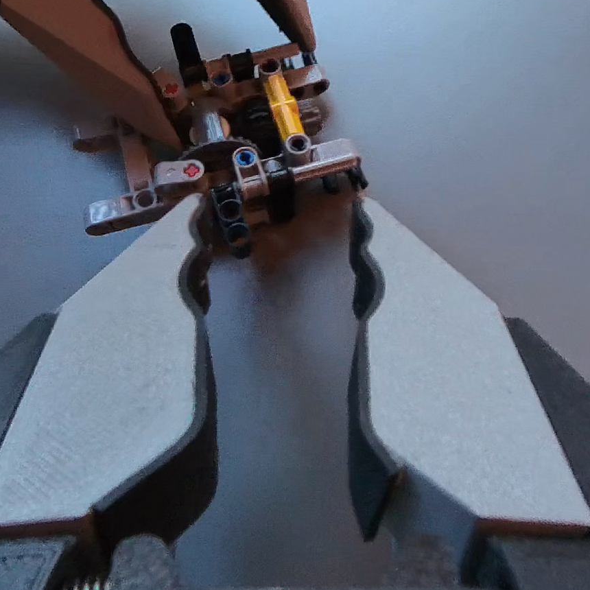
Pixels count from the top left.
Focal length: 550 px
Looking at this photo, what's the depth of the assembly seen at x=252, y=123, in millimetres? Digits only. 168
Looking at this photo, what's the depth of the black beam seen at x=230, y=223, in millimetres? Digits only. 154
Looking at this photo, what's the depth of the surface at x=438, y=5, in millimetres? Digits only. 195
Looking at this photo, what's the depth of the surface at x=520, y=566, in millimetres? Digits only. 62
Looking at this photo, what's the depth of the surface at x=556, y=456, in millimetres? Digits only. 73
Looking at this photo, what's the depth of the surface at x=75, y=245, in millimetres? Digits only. 190
